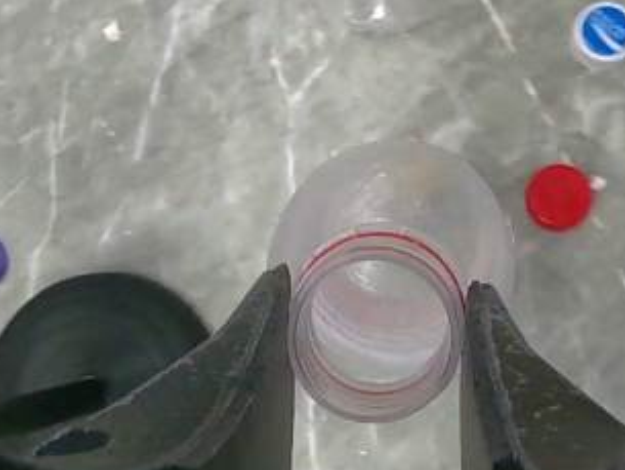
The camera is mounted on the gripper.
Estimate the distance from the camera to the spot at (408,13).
It's about 389 mm away.
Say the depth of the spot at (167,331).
It's roughly 394 mm from the lens.
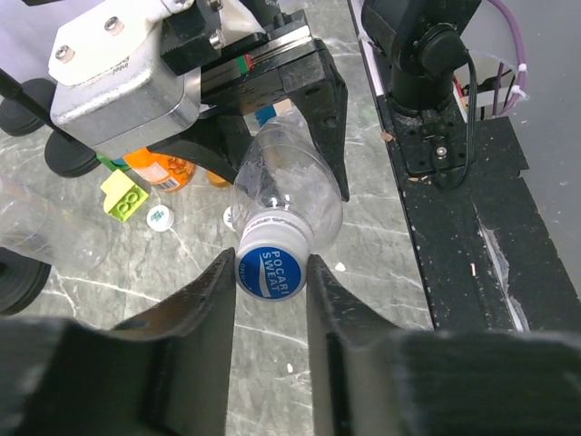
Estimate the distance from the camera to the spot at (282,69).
It's about 148 mm away.
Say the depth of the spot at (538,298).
It's roughly 298 mm from the lens.
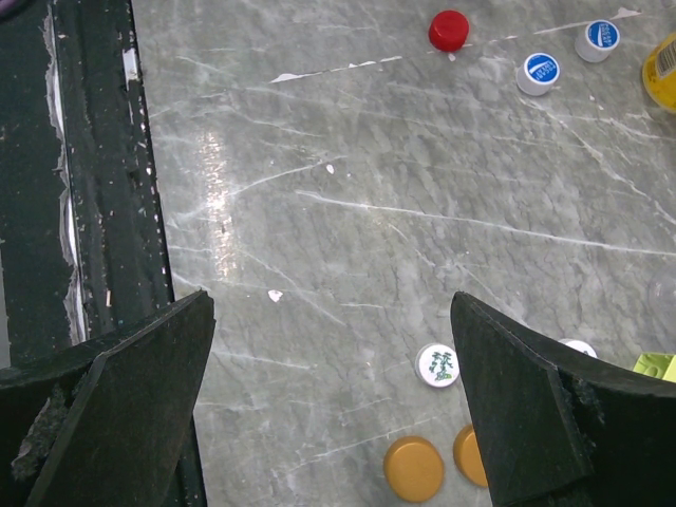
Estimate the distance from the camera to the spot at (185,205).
It's about 317 mm away.
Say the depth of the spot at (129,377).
It's roughly 93 mm from the lens.
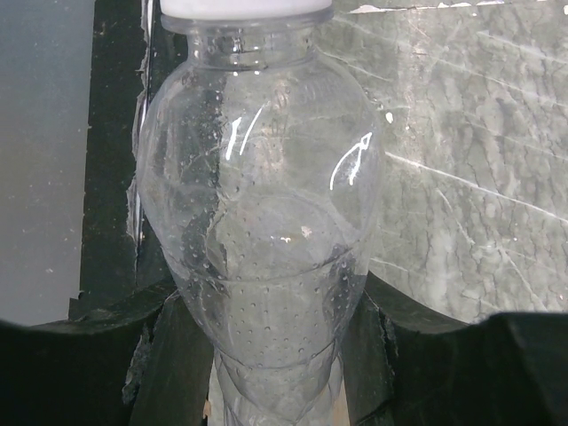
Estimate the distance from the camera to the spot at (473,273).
It's about 245 mm away.
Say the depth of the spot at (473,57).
It's roughly 253 mm from the lens.
